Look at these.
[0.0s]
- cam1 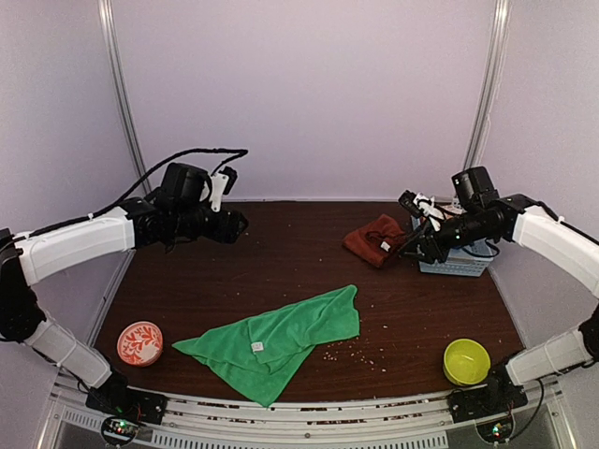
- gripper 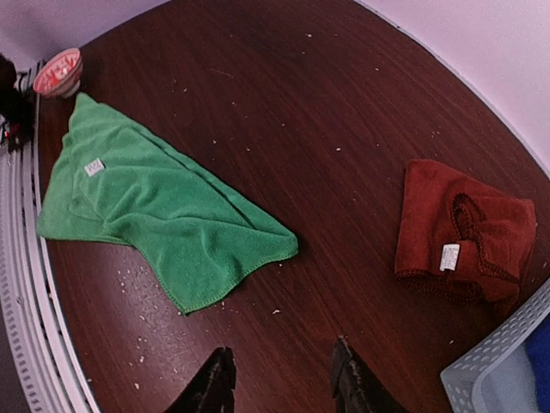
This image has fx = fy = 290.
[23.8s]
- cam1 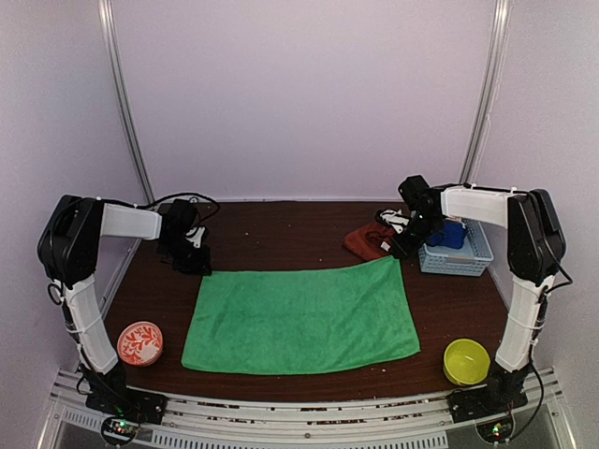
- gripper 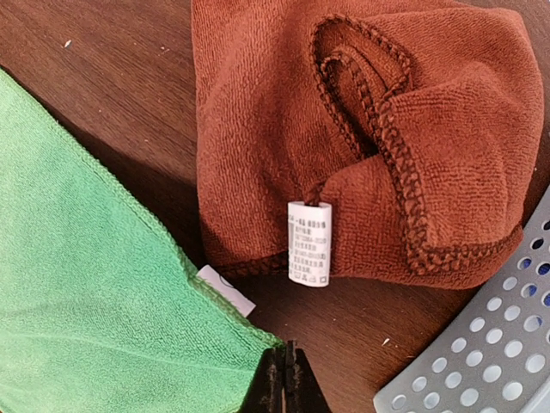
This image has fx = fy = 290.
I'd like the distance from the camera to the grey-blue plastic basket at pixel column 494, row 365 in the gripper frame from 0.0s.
The grey-blue plastic basket at pixel column 494, row 365 in the gripper frame from 0.0s sits about 16.8 cm away.
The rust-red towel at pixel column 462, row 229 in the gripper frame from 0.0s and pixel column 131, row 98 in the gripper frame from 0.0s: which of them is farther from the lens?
Pixel column 131, row 98 in the gripper frame from 0.0s is deeper.
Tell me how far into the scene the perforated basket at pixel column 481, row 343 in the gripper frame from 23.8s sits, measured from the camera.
10.9 cm.
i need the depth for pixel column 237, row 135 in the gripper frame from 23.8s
Somewhere near 11.0 cm.
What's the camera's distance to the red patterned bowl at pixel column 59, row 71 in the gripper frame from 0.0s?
Maybe 43.2 cm.
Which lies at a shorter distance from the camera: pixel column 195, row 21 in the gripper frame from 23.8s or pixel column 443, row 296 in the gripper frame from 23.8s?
Pixel column 195, row 21 in the gripper frame from 23.8s is closer to the camera.
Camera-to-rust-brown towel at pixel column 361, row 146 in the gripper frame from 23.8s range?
Close to 10.9 cm.
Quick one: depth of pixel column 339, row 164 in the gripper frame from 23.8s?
12.6 cm.
